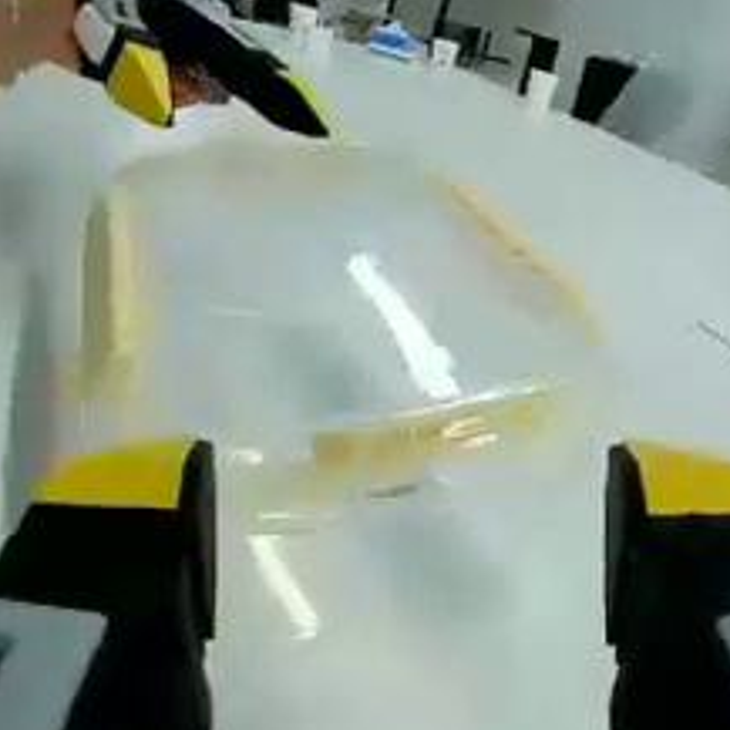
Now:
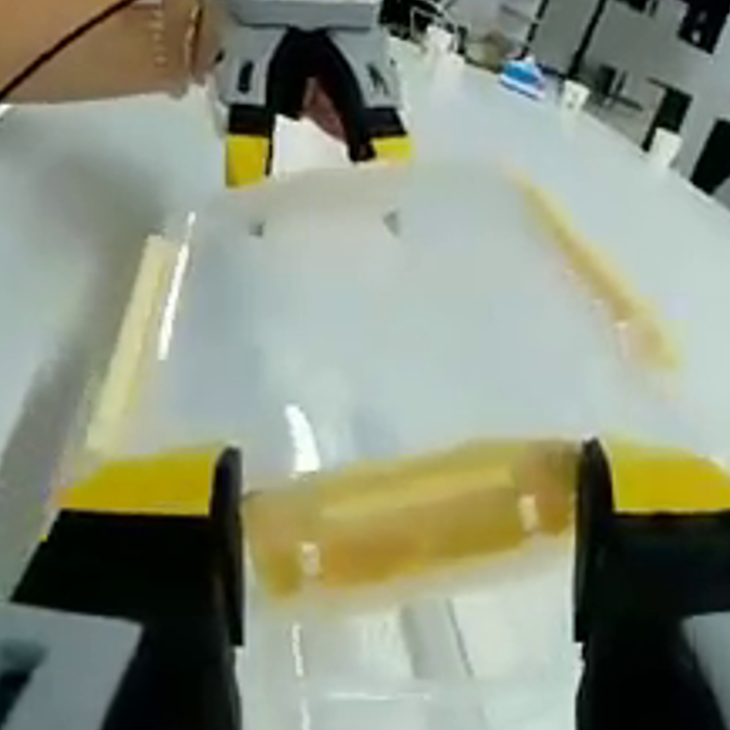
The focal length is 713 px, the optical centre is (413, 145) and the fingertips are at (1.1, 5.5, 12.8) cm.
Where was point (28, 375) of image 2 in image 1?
[2, 367]
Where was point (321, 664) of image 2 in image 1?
[304, 561]
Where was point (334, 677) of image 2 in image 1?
[322, 574]
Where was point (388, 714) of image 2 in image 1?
[380, 598]
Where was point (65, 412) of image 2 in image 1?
[45, 393]
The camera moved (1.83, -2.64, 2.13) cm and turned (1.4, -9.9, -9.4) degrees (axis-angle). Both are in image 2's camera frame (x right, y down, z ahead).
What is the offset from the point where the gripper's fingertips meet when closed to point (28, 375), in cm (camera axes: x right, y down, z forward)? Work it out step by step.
Match in image 1: (2, 367)
Lens distortion: too large to triangulate
Depth ≈ 25.7 cm
Right of the camera ≈ -16.2 cm
Down from the camera ≈ 9.7 cm
From the fingertips = (right, down, depth) − fingertips = (-16.2, 9.7, 25.7) − (1.1, 5.5, 12.8) = (-17.3, 4.2, 12.9) cm
Would the fingertips close on that exact spot? no
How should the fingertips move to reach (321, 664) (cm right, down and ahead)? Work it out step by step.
Match in image 1: (304, 561)
Lens distortion: too large to triangulate
Depth ≈ 18.4 cm
Right of the camera ≈ -3.0 cm
Down from the camera ≈ 16.8 cm
From the fingertips = (right, down, depth) − fingertips = (-3.0, 16.8, 18.4) − (1.1, 5.5, 12.8) = (-4.1, 11.3, 5.6) cm
Would the fingertips close on that exact spot? no
